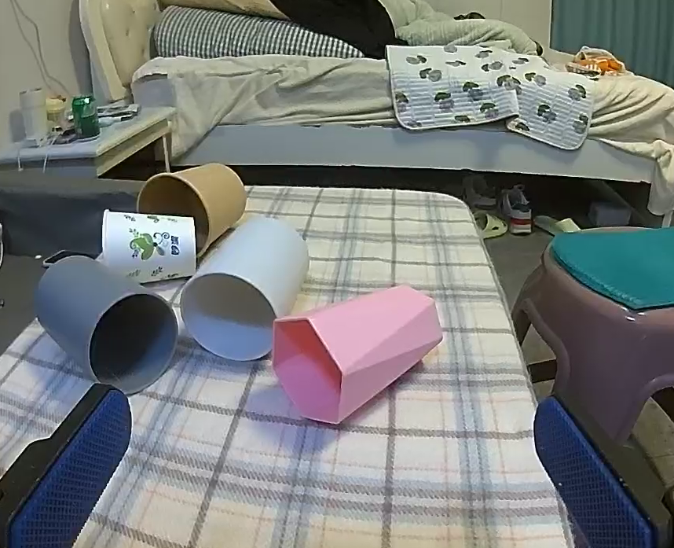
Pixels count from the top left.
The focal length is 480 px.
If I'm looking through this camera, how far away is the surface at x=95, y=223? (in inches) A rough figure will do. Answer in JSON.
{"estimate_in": 34}
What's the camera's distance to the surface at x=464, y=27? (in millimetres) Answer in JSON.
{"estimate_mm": 1670}
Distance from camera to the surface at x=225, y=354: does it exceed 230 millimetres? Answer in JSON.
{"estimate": true}
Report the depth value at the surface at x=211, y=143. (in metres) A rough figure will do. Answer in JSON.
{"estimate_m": 1.54}
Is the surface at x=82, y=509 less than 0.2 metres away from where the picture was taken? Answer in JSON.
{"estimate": true}
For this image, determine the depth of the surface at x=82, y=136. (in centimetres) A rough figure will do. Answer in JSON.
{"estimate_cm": 107}
